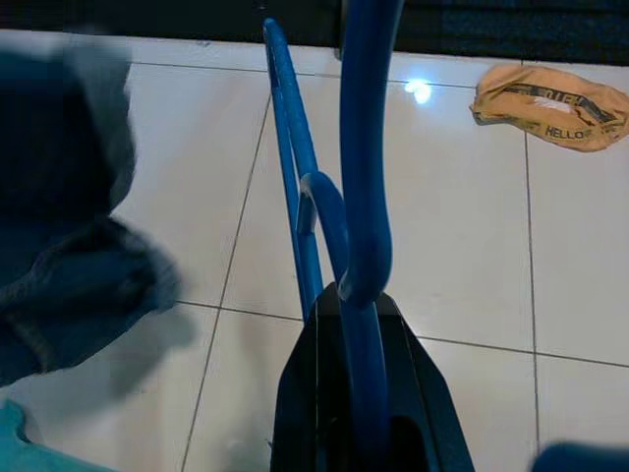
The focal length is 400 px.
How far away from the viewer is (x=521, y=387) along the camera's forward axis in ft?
2.386

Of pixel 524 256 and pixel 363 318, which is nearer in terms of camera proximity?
pixel 363 318

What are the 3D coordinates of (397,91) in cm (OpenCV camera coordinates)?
(19.5, -32.4, 93.4)

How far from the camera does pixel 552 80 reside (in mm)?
907

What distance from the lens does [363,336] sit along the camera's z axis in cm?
6.8

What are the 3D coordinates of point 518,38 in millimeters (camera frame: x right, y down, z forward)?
(494, -464, 964)

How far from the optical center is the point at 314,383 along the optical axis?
0.070 m

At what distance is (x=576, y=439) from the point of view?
0.688m

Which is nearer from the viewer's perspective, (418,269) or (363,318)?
(363,318)

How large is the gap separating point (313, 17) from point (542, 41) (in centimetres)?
55.9

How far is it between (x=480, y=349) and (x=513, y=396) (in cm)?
9.5

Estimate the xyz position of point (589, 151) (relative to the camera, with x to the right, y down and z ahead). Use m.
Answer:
(0.603, -0.172, 0.873)

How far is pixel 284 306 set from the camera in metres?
0.798

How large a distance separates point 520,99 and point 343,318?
100.1 cm

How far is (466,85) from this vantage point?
934 millimetres

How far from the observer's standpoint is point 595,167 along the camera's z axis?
0.863 meters

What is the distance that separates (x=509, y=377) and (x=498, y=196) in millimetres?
364

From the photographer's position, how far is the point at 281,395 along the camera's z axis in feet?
0.234

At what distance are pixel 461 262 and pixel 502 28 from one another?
1.992ft

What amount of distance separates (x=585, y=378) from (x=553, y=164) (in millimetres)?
437

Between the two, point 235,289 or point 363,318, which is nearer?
point 363,318
